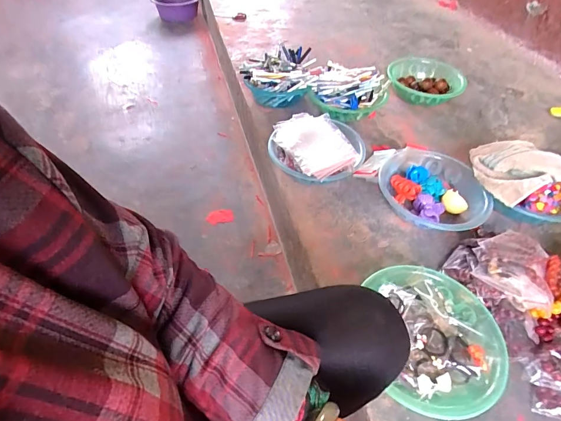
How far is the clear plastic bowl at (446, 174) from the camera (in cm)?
82.3
